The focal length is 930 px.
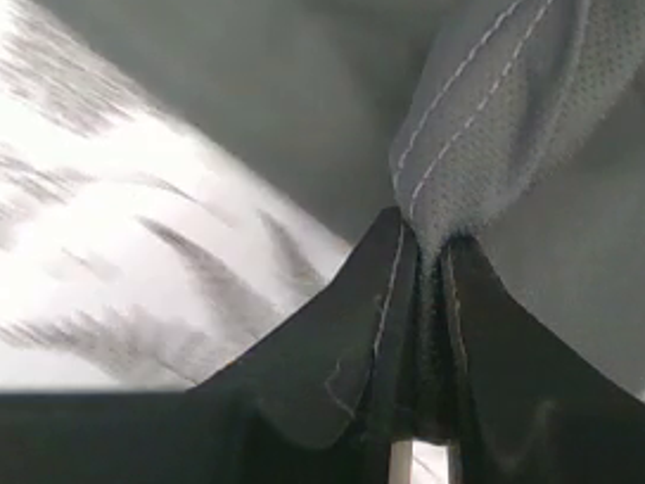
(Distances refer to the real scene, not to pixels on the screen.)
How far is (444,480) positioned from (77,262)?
10.5cm

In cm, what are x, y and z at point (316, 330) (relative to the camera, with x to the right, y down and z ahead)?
(0.0, 0.9, 9.7)

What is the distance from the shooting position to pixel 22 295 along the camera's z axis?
0.23 meters

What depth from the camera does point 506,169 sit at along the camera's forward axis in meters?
0.14

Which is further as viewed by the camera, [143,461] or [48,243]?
[48,243]

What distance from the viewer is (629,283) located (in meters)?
0.23

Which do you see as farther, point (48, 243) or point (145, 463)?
point (48, 243)

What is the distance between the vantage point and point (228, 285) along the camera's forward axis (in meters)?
0.23

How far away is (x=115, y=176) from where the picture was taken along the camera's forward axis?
22.6 cm

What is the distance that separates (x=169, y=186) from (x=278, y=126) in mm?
29

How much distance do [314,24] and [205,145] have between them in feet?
0.13

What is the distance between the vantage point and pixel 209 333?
0.23 m

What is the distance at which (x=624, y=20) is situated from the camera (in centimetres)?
13.4

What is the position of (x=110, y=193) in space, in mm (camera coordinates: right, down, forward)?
(-49, -12, 227)

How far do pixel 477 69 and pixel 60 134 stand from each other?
0.12 m

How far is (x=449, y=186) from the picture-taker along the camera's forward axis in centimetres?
14.3

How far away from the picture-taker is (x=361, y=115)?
0.23 metres

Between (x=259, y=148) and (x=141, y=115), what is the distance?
0.094 ft

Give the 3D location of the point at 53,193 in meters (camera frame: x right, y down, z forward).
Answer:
(-0.062, -0.012, 0.226)

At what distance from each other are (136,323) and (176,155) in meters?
0.04
